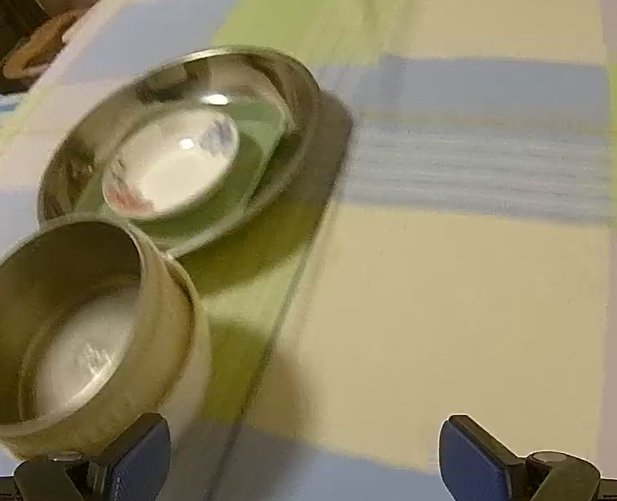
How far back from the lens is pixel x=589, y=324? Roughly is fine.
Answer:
0.28 metres
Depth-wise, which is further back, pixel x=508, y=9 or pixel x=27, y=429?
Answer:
pixel x=508, y=9
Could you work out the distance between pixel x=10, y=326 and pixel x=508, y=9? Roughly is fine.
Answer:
0.42 metres
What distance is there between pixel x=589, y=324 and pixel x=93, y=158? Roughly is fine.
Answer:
0.36 metres
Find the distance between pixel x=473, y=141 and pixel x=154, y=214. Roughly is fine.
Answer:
0.21 metres
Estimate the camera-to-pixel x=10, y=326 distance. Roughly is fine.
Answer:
0.30 metres
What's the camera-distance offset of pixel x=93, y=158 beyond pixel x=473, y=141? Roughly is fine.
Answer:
0.08 metres
